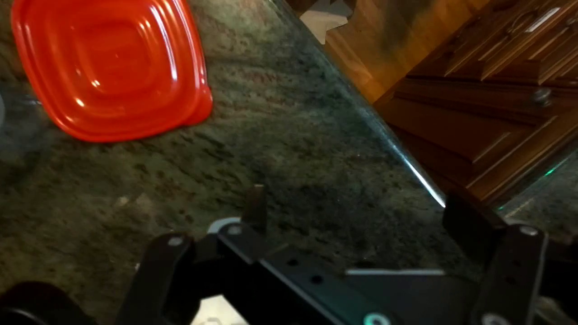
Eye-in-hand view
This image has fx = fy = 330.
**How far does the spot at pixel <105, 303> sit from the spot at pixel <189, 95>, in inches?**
10.4

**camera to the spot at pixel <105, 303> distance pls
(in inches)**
15.1

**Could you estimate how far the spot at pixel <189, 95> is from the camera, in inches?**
12.4

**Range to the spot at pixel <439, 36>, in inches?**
47.8

